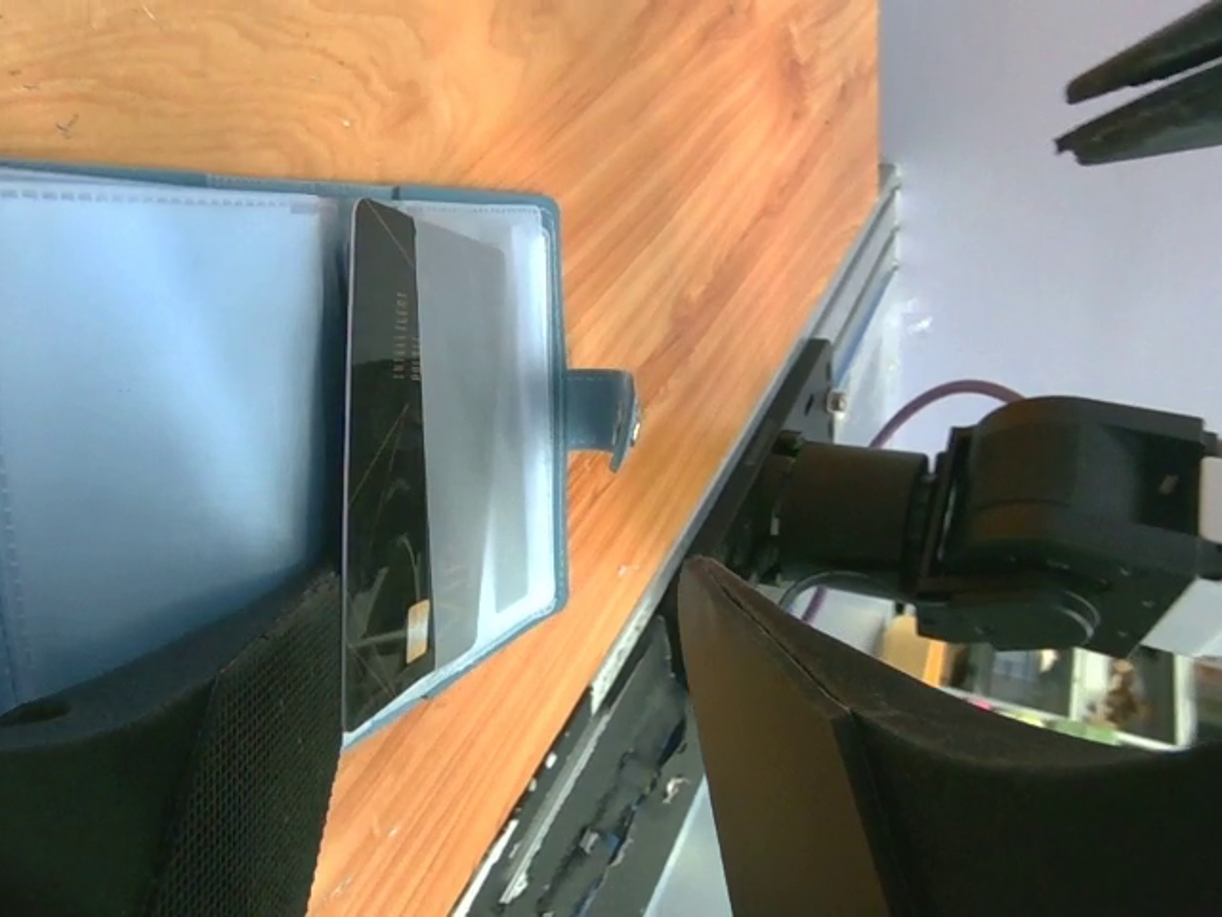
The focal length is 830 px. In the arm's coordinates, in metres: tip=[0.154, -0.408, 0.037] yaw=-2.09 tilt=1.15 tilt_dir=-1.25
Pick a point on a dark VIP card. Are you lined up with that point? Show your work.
Dark VIP card: at (388, 635)
Spot straight below the gripper: (445, 556)
Error right in the picture ≈ -0.017 m
Error up in the picture ≈ -0.011 m
Picture right, in the arm's axes = (cos(yaw), sin(yaw)) = (cos(-2.09), sin(-2.09)) = (-0.496, -0.868)
Picture up, in the arm's axes = (-sin(yaw), cos(yaw)) = (0.868, -0.496)
Move = error right × picture right + error up × picture up = -0.017 × (-0.496, -0.868) + (-0.011) × (0.868, -0.496) = (-0.001, 0.020) m
New position = tip + move = (0.154, -0.408) + (-0.001, 0.020) = (0.153, -0.388) m
Distance to move = √((-0.001)² + 0.020²) = 0.02002 m
Lined up (within 0.02 m)? 0.02002 ≥ 0.02, so no
